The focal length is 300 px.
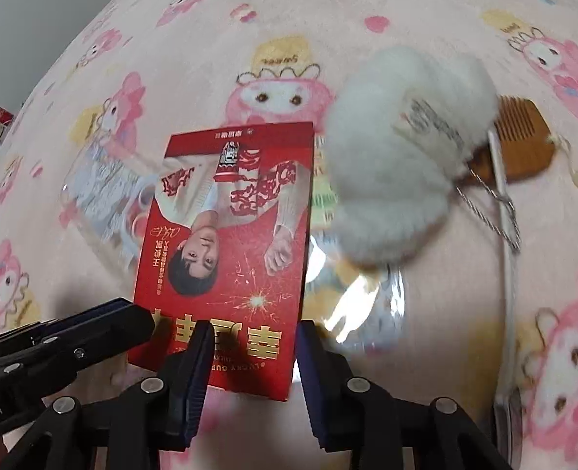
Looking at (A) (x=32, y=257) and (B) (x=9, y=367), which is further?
(A) (x=32, y=257)

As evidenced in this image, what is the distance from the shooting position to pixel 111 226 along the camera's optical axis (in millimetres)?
174

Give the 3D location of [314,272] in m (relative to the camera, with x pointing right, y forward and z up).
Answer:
(0.011, 0.131, -0.017)

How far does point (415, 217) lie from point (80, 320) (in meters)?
0.16

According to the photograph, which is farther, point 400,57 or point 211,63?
point 211,63

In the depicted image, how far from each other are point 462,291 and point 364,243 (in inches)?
1.89

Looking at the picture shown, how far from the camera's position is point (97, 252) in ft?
0.57

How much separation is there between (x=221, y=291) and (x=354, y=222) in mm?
67

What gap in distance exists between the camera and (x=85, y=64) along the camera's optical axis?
29.5 centimetres

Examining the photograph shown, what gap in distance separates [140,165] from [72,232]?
0.267ft

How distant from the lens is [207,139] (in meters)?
0.17

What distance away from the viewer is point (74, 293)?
0.17m

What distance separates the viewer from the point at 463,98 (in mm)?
98

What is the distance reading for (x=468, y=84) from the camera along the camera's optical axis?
3.90 inches

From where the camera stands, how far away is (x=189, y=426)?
61 mm

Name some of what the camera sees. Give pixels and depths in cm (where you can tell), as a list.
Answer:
- fluffy white pompom [404,166]: 10.4 cm
- red card [229,258]: 13.8 cm
- thin chain [516,238]
- brown wooden comb [521,146]

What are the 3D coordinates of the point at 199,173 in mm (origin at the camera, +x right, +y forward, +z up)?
(-49, 158, 35)

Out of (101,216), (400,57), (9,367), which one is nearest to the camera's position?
(9,367)
